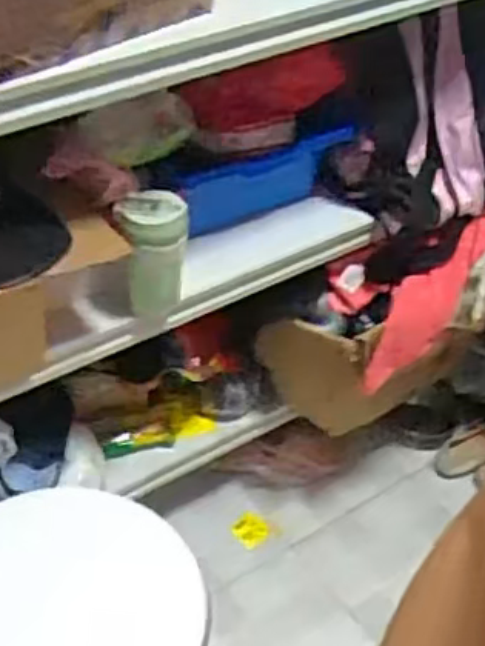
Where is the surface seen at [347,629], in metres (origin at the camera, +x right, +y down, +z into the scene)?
(0.174, 0.514, 1.483)

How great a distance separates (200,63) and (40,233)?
10.69 inches

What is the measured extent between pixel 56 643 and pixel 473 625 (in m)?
0.777

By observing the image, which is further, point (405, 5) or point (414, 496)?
point (414, 496)

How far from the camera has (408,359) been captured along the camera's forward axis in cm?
142.8

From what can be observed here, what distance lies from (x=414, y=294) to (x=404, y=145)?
0.235m

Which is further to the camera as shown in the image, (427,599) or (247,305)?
(247,305)

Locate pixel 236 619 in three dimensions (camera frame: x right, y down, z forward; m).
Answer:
(-0.010, 0.494, 1.465)

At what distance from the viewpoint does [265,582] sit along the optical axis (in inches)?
60.09

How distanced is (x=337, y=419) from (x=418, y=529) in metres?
0.258

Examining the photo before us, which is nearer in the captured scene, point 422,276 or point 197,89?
point 197,89

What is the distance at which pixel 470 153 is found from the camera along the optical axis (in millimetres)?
1382

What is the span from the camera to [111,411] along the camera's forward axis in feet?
4.656

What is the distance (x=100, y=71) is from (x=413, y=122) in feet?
1.827

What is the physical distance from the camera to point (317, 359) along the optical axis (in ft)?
4.833

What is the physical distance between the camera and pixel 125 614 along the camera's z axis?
43.33 inches

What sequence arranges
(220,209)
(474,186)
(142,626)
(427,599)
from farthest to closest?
(474,186), (220,209), (142,626), (427,599)

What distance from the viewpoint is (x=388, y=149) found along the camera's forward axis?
1.312m

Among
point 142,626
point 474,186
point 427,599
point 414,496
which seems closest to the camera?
point 427,599

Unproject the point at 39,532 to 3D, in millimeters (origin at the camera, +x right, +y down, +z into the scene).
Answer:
(-257, 267, 1098)

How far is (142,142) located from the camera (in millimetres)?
1190

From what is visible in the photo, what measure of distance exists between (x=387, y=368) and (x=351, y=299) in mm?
122

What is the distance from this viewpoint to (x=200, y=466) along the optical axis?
1539 mm
